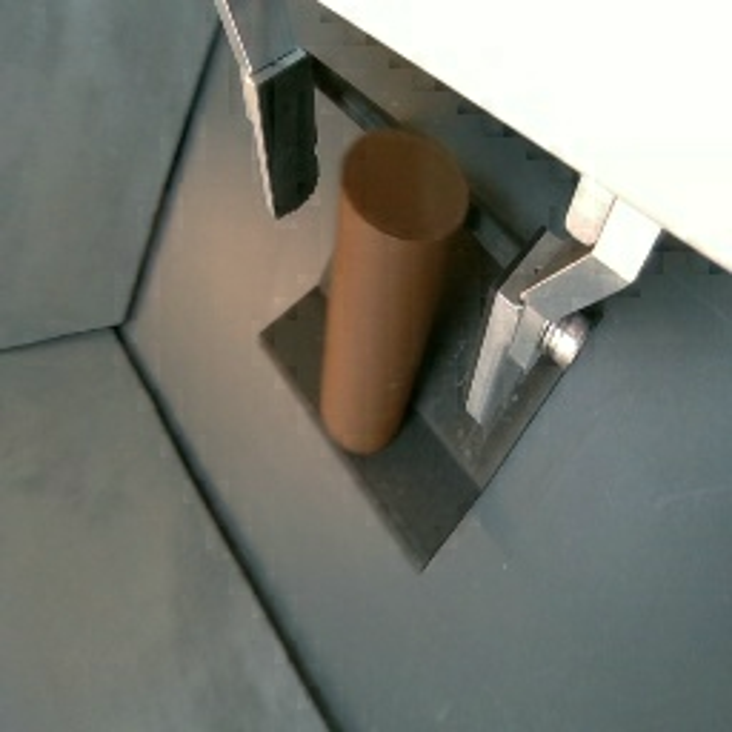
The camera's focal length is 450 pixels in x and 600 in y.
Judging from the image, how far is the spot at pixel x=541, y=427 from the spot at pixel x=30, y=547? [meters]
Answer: Straight line: 0.328 m.
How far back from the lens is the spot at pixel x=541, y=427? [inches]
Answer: It's 7.7 in away.
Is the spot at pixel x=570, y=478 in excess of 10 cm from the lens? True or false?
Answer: True
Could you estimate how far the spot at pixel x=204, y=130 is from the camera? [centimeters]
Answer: Depth: 30.1 cm.
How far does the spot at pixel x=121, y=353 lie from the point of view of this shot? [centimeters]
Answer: 35.8 cm, roughly.
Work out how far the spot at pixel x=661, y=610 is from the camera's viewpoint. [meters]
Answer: The depth is 0.175 m.
